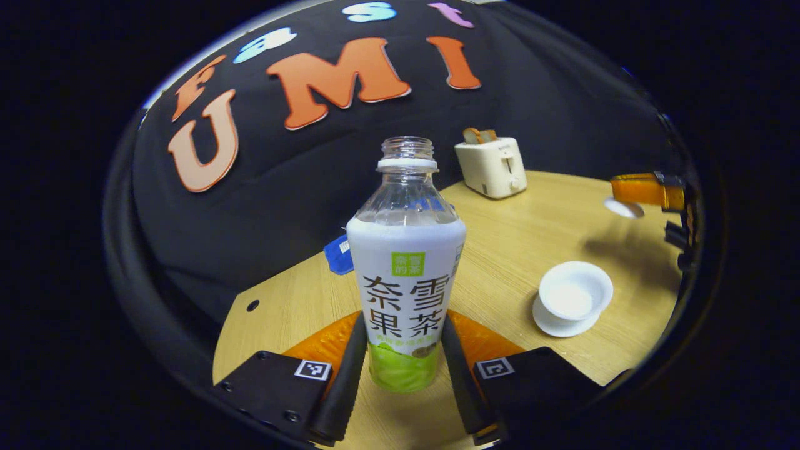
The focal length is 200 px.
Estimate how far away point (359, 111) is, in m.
0.320
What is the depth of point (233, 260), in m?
0.332
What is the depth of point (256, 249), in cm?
35.0
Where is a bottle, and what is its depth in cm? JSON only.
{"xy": [407, 230], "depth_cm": 7.8}
